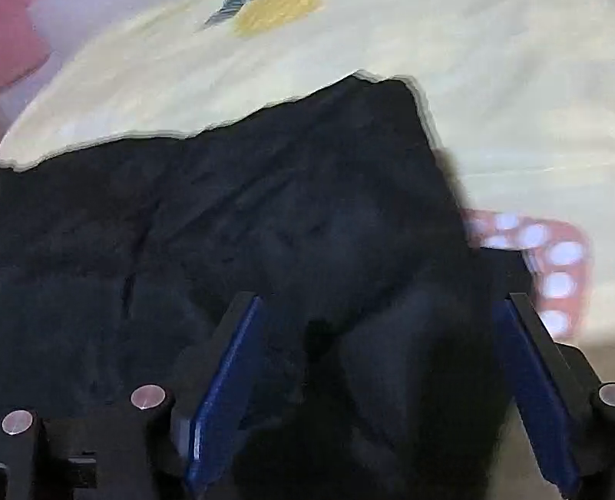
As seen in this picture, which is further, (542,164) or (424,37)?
(424,37)

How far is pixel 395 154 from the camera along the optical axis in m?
0.208

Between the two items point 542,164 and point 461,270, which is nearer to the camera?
point 461,270

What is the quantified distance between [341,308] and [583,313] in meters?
0.138

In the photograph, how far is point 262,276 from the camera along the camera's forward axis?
197 millimetres

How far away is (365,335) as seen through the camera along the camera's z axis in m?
0.162

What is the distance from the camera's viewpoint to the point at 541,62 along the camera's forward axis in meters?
0.339

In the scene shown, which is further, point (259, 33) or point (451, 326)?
point (259, 33)

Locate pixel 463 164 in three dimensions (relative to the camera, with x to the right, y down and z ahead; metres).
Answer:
(0.109, -0.059, 0.314)

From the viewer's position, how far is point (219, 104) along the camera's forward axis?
47.0 cm

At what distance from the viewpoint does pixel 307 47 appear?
0.472 m

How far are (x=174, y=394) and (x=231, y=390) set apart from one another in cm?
1.3

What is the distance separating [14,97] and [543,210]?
1.259 m

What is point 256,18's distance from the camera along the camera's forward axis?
550 millimetres

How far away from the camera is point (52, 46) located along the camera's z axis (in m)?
0.858

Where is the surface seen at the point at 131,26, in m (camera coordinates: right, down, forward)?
(-0.315, -0.366, 0.706)

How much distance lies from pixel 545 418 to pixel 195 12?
71.1 cm

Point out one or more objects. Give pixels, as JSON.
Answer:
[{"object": "black padded jacket", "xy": [198, 253]}]
